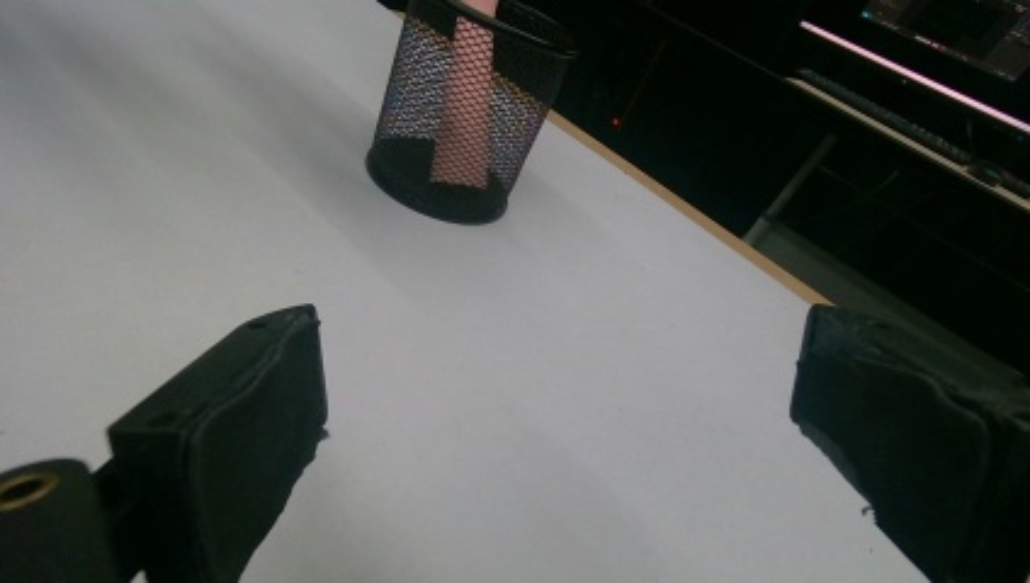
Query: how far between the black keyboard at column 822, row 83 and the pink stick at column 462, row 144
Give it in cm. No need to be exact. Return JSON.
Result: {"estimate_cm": 141}
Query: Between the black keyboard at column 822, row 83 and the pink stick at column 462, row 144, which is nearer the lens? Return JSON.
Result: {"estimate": "pink stick"}
